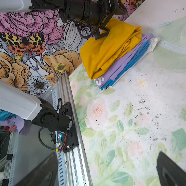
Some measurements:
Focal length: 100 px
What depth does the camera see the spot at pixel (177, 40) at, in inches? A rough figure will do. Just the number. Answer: 11
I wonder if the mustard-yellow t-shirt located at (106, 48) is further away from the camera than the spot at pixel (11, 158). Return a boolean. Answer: false
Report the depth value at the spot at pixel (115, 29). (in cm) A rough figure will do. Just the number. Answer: 38
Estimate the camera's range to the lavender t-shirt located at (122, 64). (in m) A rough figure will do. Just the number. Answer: 0.34
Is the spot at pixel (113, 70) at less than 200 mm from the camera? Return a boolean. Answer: false
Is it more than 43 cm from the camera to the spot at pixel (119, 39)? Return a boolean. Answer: false
